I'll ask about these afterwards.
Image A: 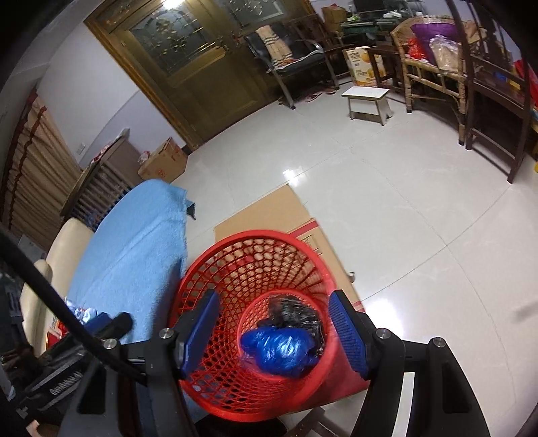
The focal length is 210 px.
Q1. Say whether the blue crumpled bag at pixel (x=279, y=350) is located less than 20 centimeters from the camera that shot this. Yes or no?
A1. no

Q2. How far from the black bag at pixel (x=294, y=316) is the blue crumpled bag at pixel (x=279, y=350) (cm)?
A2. 6.4

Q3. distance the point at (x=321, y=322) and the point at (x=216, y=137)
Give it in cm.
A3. 253.9

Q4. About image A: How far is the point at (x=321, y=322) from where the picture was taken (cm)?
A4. 27.5

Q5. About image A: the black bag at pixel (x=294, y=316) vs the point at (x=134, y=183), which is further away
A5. point at (x=134, y=183)

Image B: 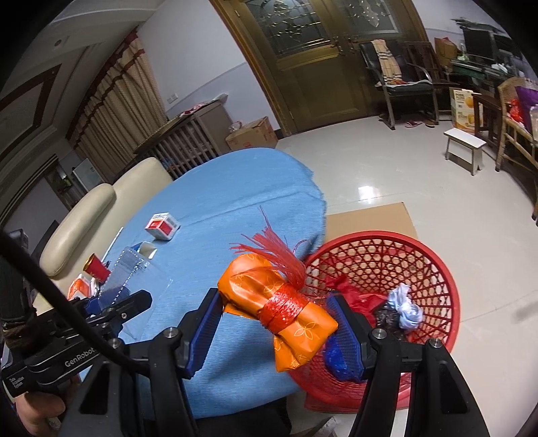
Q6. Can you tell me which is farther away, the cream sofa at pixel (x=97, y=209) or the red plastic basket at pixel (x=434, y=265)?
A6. cream sofa

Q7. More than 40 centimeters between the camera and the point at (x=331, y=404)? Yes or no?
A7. no

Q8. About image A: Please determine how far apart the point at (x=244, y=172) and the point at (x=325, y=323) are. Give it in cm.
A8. 139.4

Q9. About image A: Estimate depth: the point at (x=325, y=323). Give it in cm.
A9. 27.0

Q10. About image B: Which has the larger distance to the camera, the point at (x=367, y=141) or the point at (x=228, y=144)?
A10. point at (x=228, y=144)

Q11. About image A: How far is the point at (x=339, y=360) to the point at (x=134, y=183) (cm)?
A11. 237.1

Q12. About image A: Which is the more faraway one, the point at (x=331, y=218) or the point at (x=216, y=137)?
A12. point at (x=216, y=137)

